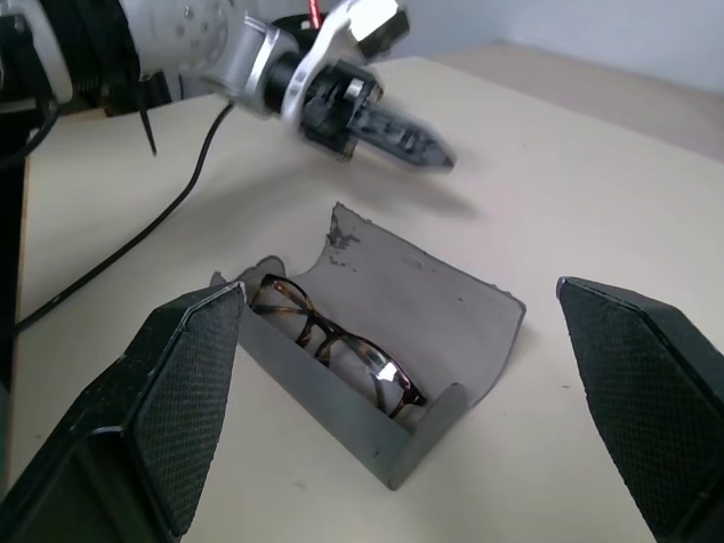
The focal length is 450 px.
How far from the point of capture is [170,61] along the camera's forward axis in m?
0.279

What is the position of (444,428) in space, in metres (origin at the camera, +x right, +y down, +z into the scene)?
(0.039, 0.074, 0.211)

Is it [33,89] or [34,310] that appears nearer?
[33,89]

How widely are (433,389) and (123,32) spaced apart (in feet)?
0.849

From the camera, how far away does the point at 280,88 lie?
31.5cm

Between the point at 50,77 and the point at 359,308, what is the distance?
0.696 ft

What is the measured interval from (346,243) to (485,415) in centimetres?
16.0

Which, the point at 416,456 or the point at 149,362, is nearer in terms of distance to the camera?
the point at 149,362

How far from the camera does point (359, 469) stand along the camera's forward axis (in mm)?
201

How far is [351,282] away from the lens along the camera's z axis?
0.977 ft

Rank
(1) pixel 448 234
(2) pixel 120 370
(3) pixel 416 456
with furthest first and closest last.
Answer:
(1) pixel 448 234 > (3) pixel 416 456 > (2) pixel 120 370

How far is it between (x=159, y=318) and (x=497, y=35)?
90.1 cm

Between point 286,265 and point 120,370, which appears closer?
point 120,370

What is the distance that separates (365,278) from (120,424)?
0.246m

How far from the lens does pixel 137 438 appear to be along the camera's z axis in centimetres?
5.7

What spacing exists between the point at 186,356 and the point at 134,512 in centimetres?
2.2

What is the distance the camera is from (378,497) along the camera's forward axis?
0.190m

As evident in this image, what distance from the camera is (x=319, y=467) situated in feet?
0.665

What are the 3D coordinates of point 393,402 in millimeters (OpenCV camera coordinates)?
(16, 64, 223)

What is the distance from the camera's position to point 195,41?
11.09 inches

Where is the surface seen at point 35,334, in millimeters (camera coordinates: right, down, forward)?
(-208, 41, 284)

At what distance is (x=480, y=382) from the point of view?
23.3cm

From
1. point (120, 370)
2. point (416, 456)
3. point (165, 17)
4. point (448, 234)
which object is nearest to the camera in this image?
point (120, 370)
